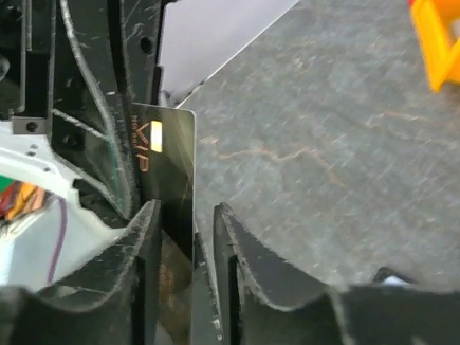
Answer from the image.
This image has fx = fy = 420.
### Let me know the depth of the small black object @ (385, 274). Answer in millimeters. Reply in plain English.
Looks like 353 mm.

